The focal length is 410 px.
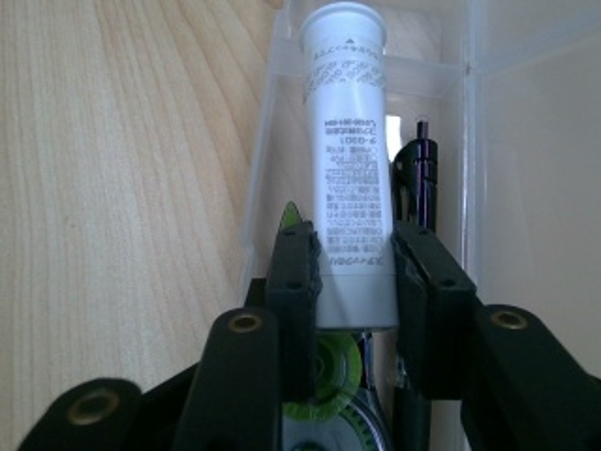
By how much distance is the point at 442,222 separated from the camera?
0.497 feet

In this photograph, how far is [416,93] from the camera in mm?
165

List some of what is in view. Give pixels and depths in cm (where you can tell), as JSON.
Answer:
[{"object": "dark pen", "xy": [417, 173], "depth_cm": 14.6}, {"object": "clear plastic box", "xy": [577, 188]}, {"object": "tabletop", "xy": [79, 188], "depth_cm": 14.7}, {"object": "white tube", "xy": [348, 160], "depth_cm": 10.5}]

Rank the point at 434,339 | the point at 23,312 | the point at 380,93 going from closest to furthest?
the point at 434,339 → the point at 380,93 → the point at 23,312

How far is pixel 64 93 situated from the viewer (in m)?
0.156

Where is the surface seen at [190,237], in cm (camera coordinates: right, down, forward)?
(-3.8, 0.4, 14.6)

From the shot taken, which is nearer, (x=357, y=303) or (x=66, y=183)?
(x=357, y=303)

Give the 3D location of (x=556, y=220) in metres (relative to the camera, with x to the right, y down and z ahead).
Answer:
(0.101, -0.002, 0.155)

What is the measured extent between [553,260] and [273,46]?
139 mm

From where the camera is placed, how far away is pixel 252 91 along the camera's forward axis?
0.161 metres

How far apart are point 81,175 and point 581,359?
192mm

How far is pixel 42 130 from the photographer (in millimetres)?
152

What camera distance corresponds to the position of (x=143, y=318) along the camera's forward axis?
0.453 ft

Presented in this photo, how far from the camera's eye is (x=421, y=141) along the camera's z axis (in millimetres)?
148

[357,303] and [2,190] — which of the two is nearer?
[357,303]

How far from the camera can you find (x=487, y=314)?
0.228 feet

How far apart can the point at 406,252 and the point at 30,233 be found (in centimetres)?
12.7

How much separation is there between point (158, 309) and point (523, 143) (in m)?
0.153
